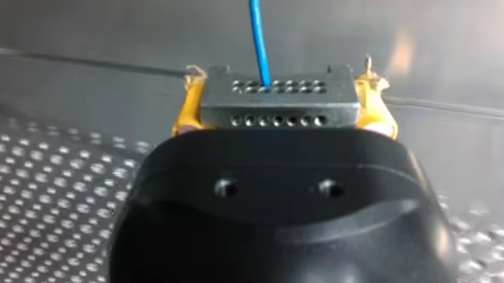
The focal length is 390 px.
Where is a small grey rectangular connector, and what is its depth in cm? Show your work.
Location: (309, 100)
Opposite edges: (203, 96), (357, 96)
Size in pixels = 357 - 203 = 154 px
True size ≈ 4.8 cm
Distance = focal length × true size / size in pixels = 390 × 4.8 / 154 = 12.2 cm
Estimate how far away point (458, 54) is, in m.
0.197
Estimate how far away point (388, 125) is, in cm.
12.5
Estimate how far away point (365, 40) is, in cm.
20.8
